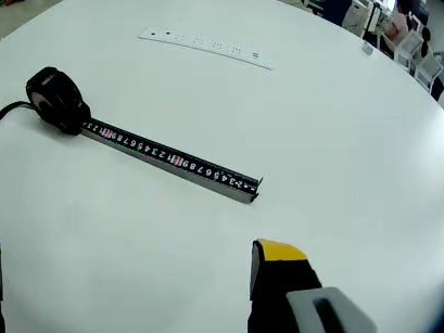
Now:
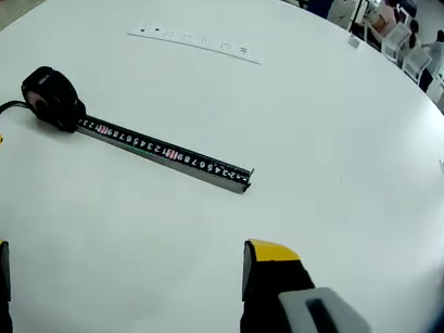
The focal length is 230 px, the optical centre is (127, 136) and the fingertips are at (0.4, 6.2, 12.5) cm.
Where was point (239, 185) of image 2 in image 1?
[246, 195]
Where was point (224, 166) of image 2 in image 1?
[231, 174]
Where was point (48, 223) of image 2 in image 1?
[47, 227]
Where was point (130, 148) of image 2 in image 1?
[135, 153]
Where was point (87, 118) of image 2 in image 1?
[91, 121]
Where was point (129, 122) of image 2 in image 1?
[134, 126]
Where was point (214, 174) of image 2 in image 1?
[220, 182]
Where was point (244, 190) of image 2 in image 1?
[252, 200]
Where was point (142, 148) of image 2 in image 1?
[147, 153]
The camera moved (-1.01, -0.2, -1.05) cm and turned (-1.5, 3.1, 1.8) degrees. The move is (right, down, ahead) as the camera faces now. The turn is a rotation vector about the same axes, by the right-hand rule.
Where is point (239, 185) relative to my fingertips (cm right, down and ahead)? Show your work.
Same point in image 1: (246, 195)
Lens distortion: too large to triangulate
Depth ≈ 24.6 cm
Right of the camera ≈ 13.2 cm
Down from the camera ≈ 5.9 cm
From the fingertips = (right, down, depth) - fingertips = (13.2, 5.9, 24.6) - (0.4, 6.2, 12.5) = (12.8, -0.3, 12.1) cm
Is that point where the fingertips would close? no
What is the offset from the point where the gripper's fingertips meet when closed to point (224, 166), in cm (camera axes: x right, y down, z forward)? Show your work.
Same point in image 1: (231, 174)
Lens distortion: too large to triangulate
Depth ≈ 26.0 cm
Right of the camera ≈ 11.7 cm
Down from the camera ≈ 3.7 cm
From the fingertips = (right, down, depth) - fingertips = (11.7, 3.7, 26.0) - (0.4, 6.2, 12.5) = (11.3, -2.5, 13.5) cm
Is that point where the fingertips would close? no
